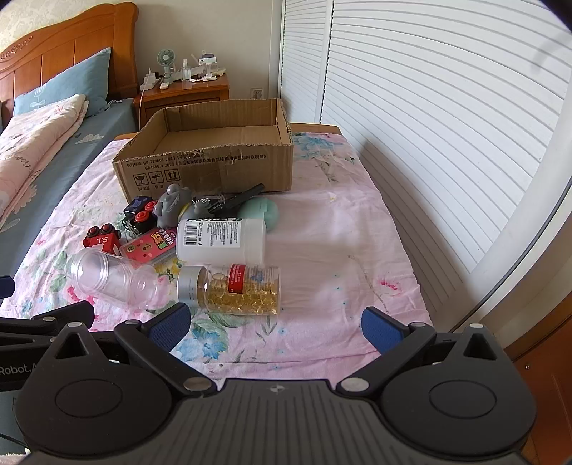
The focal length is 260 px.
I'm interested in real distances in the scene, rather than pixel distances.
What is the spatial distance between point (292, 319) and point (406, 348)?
177 mm

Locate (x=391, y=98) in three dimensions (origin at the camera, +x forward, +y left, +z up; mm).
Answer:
(476, -249, 319)

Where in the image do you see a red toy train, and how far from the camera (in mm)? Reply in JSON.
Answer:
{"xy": [103, 241], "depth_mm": 270}

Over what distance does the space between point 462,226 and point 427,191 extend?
0.345ft

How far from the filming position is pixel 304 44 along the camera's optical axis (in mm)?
915

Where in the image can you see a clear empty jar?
(114, 279)

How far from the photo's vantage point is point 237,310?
0.227 m

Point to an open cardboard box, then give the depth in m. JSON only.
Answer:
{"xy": [210, 168], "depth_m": 0.332}

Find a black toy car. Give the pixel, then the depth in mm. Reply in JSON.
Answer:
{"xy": [137, 214], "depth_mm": 301}

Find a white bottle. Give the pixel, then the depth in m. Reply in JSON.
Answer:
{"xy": [221, 243], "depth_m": 0.235}

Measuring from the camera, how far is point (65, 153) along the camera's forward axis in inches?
27.25

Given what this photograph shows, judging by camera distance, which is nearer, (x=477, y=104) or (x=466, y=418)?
(x=466, y=418)

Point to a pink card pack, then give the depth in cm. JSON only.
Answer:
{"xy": [151, 246], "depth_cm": 29.0}

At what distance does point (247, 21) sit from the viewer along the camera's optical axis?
44.01 inches

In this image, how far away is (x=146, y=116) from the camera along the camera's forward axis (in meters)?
1.067

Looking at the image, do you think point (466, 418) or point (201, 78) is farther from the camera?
point (201, 78)

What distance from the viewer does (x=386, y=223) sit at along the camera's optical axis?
13.39 inches

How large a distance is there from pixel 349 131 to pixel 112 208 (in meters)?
0.633

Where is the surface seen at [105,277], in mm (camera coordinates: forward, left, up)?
(225, 170, -31)

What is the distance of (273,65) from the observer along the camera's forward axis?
53.21 inches

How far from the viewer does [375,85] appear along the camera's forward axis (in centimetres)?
51.7

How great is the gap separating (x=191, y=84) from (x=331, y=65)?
2.502ft

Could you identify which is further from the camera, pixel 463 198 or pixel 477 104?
pixel 463 198
